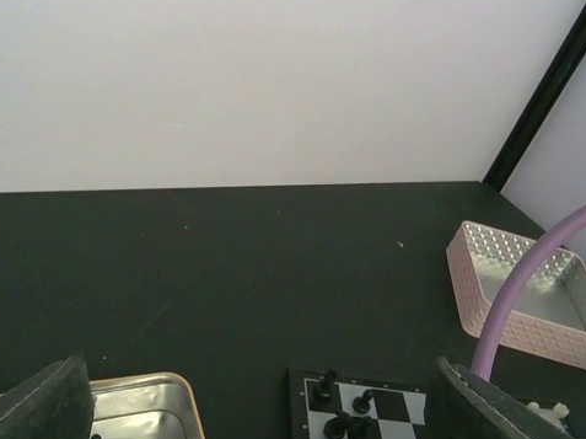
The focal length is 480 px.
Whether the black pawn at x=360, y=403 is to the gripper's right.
Yes.
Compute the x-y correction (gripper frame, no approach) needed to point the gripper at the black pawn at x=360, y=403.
Move 8.6 centimeters to the right and 25.1 centimeters down.
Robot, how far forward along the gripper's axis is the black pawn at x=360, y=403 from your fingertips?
23.9 centimeters from the fingertips.
